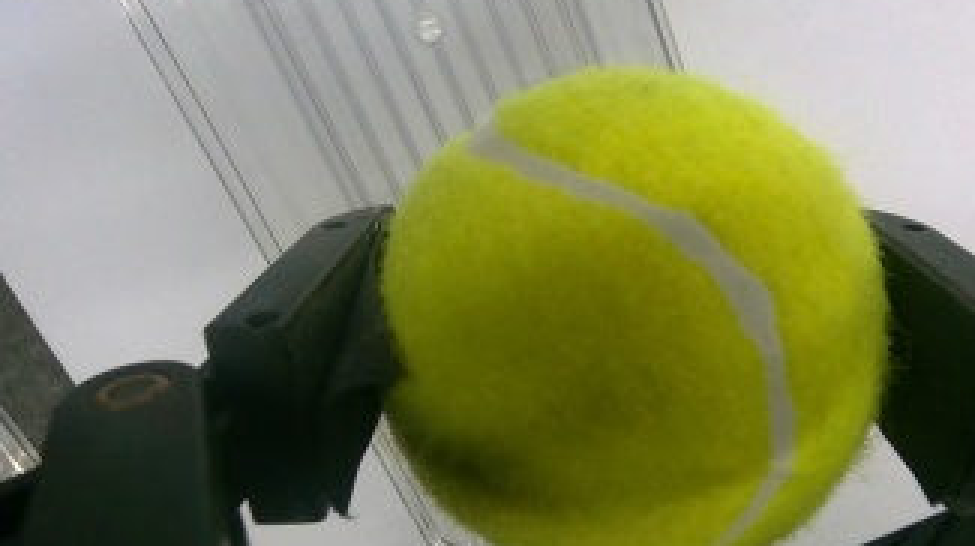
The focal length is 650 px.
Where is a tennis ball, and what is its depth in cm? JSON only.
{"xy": [634, 283], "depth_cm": 7.3}
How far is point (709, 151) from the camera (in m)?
0.076
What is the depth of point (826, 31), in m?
0.216
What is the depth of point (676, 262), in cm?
7.3
